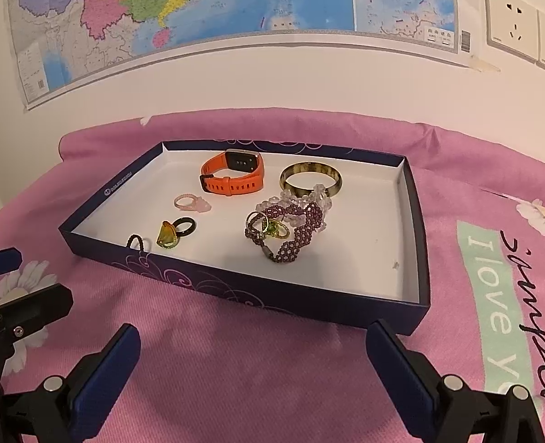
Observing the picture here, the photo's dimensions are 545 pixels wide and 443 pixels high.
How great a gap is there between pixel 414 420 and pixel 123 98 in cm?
55.2

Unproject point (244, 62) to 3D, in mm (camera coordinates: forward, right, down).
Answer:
(341, -35, -222)

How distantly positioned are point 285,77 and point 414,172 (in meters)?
0.204

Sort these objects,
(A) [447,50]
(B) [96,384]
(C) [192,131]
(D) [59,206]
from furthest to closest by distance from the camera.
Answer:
(C) [192,131]
(D) [59,206]
(A) [447,50]
(B) [96,384]

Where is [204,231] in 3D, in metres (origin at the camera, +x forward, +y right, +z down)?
(0.231, -0.057, 0.008)

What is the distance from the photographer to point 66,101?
446 millimetres

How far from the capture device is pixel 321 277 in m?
0.185

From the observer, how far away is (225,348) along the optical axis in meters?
0.148

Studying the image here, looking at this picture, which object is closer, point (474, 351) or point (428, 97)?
point (474, 351)

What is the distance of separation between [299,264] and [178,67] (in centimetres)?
35.5

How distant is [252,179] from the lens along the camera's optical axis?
0.263 m

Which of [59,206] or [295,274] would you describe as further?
[59,206]

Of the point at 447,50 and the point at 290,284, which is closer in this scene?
the point at 290,284

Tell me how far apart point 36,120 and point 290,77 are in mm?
658

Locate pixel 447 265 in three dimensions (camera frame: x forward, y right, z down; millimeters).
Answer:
(185, 138, 31)

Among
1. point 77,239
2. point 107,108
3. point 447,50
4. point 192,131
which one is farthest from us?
point 107,108

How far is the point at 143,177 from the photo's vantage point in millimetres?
309

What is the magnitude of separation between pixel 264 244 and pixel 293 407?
0.123m

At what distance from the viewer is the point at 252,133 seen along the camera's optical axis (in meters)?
0.378

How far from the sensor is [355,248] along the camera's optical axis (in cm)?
20.5

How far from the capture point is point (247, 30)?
31.0 centimetres

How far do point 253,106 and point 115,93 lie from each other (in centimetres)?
26.7

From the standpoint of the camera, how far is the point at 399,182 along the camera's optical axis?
0.270 meters
